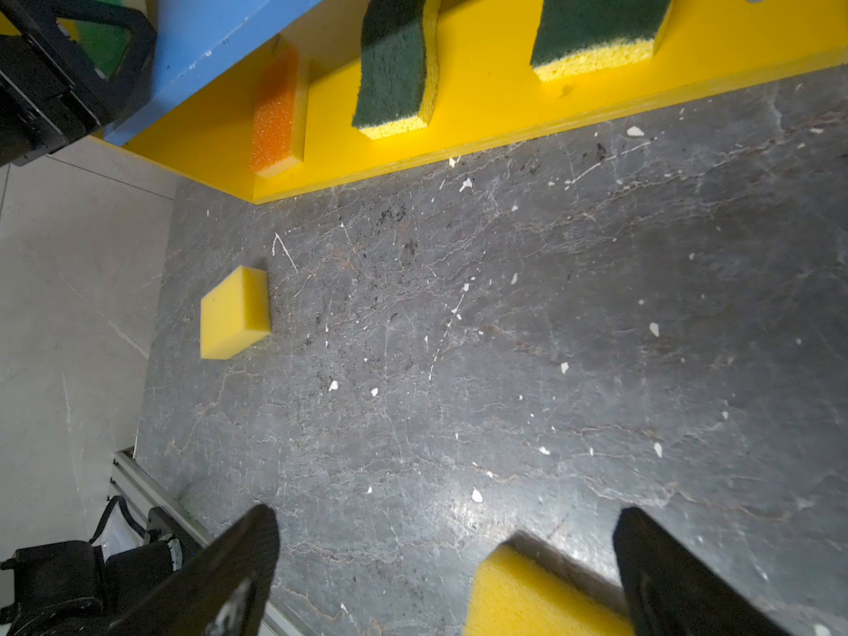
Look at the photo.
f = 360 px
What's the hand-relative offset to the blue board @ column 210, row 32? (Unit: cm) Round it.
Answer: 13 cm left, then 13 cm up, then 18 cm forward.
What's the hand-relative offset to the orange sponge @ column 281, row 109? (Unit: cm) Round it.
Answer: 17 cm left, then 10 cm up, then 36 cm forward.
In image terms, is the yellow sponge @ column 235, row 306 left of the end effector?
Answer: Yes.
fingertips to the yellow sponge @ column 235, row 306, forward component along the gripper's axis only? (Unit: cm) Round it.
Answer: 29 cm.
